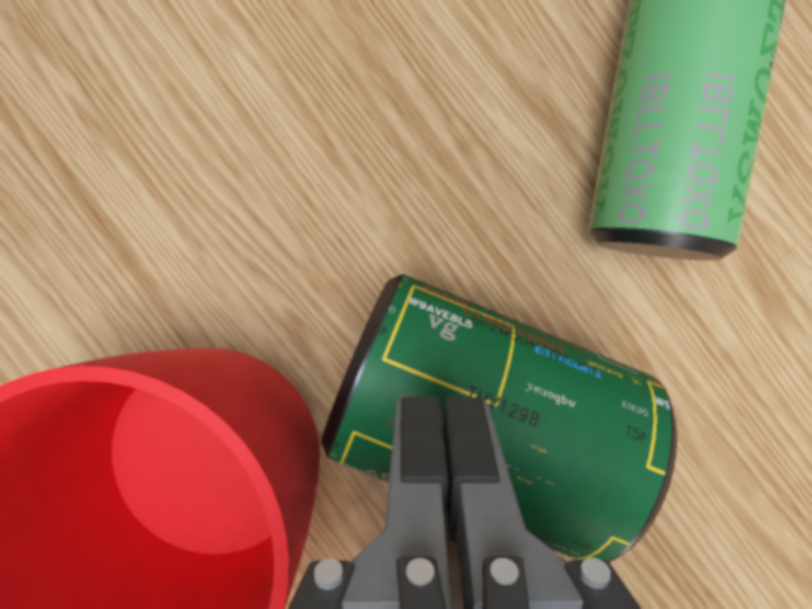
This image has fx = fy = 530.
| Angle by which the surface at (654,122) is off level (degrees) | 42 |
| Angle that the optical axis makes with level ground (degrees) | 86 |
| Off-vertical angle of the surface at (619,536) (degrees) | 67 |
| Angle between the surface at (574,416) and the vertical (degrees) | 64 |
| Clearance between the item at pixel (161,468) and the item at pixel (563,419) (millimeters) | 7 |
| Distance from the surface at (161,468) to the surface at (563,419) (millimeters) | 182 |
